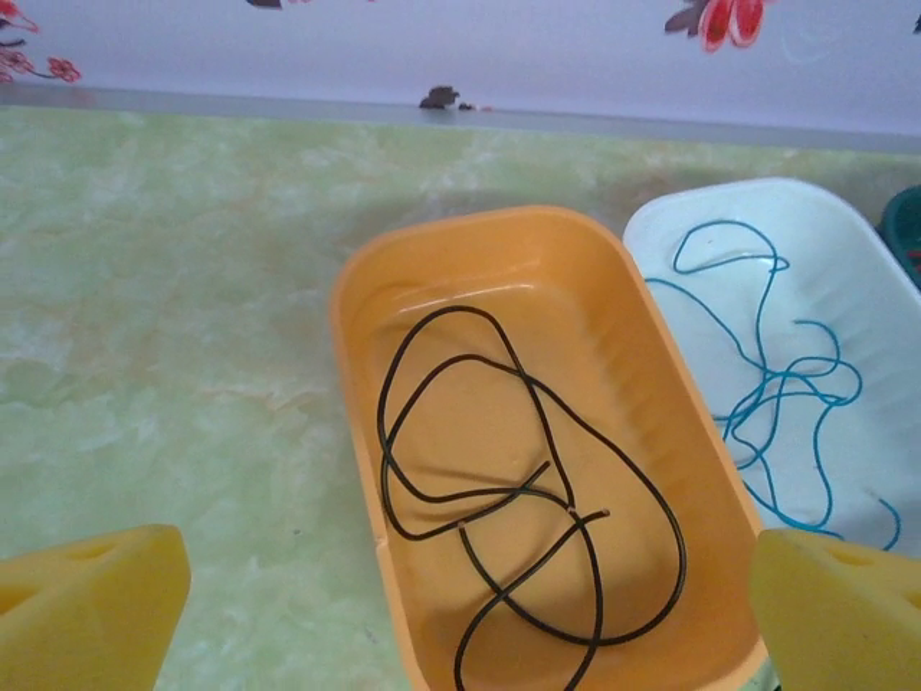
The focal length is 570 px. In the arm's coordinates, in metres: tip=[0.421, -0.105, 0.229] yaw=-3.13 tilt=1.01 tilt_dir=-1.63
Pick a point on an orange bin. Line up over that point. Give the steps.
Orange bin: pixel (360, 434)
Spot straight below the gripper: (420, 603)
Error right in the image ≈ -0.032 m
Error up in the image ≈ 0.064 m
Image right, in the arm's axes = (cos(yaw), sin(yaw)) = (cos(-3.13), sin(-3.13)) = (-1.000, -0.012)
Image up, in the arm's axes = (-sin(yaw), cos(yaw)) = (0.012, -1.000)
Move = error right · image right + error up · image up = -0.032 · (-1.000, -0.012) + 0.064 · (0.012, -1.000) = (0.033, -0.064) m
New position = tip + move = (0.421, -0.105) + (0.033, -0.064) = (0.454, -0.169) m
Distance to move = √(0.033² + (-0.064)²) = 0.072 m
Lined up already (within 0.02 m)? 0.072 ≥ 0.02, so no
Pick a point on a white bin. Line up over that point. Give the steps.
White bin: pixel (864, 245)
Spot straight below the gripper: (420, 603)
Error right in the image ≈ 0.255 m
Error up in the image ≈ 0.200 m
Image right, in the arm's axes = (cos(yaw), sin(yaw)) = (cos(-3.13), sin(-3.13)) = (-1.000, -0.012)
Image up, in the arm's axes = (-sin(yaw), cos(yaw)) = (0.012, -1.000)
Move = error right · image right + error up · image up = 0.255 · (-1.000, -0.012) + 0.200 · (0.012, -1.000) = (-0.253, -0.203) m
New position = tip + move = (0.421, -0.105) + (-0.253, -0.203) = (0.168, -0.308) m
Distance to move = √((-0.253)² + (-0.203)²) = 0.324 m
Lined up already (within 0.02 m)? 0.324 ≥ 0.02, so no
